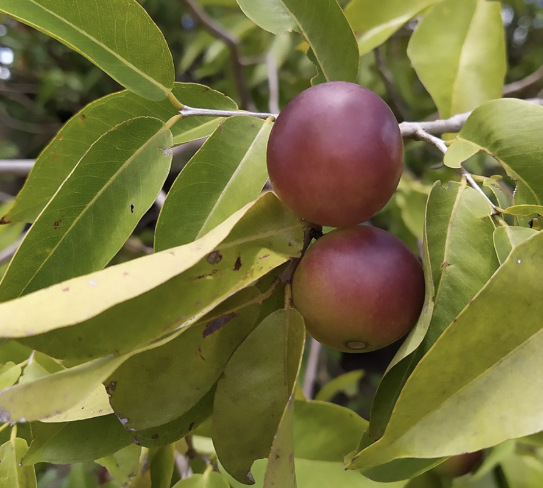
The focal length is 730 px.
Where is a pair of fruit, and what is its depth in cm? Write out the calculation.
Position in the image: (345, 193)
Edges: (323, 83), (367, 351)
Apparent span = sqrt((367 - 323)**2 + (351 - 83)**2) = 272 px
Actual span ~ 4.8 cm
Depth = focal length * actual span / apparent span = 730 * 4.8 / 272 = 12.9 cm
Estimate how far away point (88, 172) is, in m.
0.14
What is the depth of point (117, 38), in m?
0.14
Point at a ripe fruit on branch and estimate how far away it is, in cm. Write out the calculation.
Position in the image: (336, 154)
Edges: (328, 225), (342, 82)
Apparent span = sqrt((342 - 328)**2 + (225 - 82)**2) = 144 px
Actual span ~ 2.5 cm
Depth = focal length * actual span / apparent span = 730 * 2.5 / 144 = 12.7 cm
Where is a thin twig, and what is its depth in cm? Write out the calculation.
Position in the image: (220, 113)
Edges: (179, 111), (276, 114)
Apparent span = sqrt((276 - 179)**2 + (114 - 111)**2) = 97 px
Actual span ~ 2.1 cm
Depth = focal length * actual span / apparent span = 730 * 2.1 / 97 = 15.8 cm
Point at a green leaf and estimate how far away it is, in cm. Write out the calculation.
Position in the image: (448, 281)
Edges: (377, 437), (477, 193)
Apparent span = sqrt((477 - 377)**2 + (437 - 193)**2) = 264 px
Actual span ~ 4.7 cm
Depth = focal length * actual span / apparent span = 730 * 4.7 / 264 = 13.0 cm
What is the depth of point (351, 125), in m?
0.13
